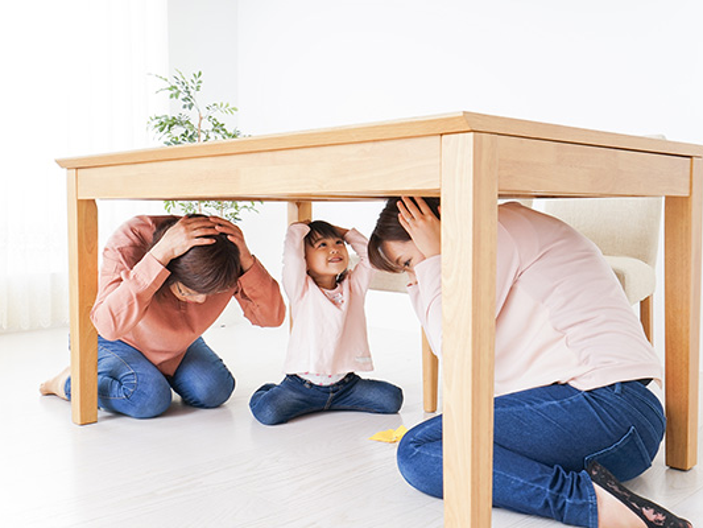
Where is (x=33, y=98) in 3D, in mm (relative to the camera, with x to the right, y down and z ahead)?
(-1291, -673, 3113)

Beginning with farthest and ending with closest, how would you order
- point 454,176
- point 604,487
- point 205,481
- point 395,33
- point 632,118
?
1. point 395,33
2. point 632,118
3. point 205,481
4. point 604,487
5. point 454,176

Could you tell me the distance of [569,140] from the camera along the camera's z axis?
3.42ft

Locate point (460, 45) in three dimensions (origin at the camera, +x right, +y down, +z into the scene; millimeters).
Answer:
(414, -825, 2861)

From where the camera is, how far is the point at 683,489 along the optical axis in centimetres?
128

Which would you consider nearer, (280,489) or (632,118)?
(280,489)

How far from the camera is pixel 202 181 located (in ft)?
4.22

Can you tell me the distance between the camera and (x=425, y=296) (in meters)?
1.24

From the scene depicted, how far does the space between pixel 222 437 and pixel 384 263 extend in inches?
20.6

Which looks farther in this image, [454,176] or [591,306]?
[591,306]

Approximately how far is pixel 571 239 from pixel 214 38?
9.54ft

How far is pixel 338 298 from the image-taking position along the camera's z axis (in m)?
1.76

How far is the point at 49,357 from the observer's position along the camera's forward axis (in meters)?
2.56

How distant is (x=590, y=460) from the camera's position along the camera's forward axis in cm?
118

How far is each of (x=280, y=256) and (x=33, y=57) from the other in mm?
1376

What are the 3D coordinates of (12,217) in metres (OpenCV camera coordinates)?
(-1.36, -0.19, 3.07)

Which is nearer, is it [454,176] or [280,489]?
[454,176]

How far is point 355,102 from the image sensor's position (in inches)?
128

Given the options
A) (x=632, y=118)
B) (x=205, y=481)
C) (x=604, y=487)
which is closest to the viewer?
(x=604, y=487)

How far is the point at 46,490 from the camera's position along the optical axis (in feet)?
4.24

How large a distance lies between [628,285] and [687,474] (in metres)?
0.42

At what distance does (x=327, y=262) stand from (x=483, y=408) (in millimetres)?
866

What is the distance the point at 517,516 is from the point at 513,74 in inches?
74.3
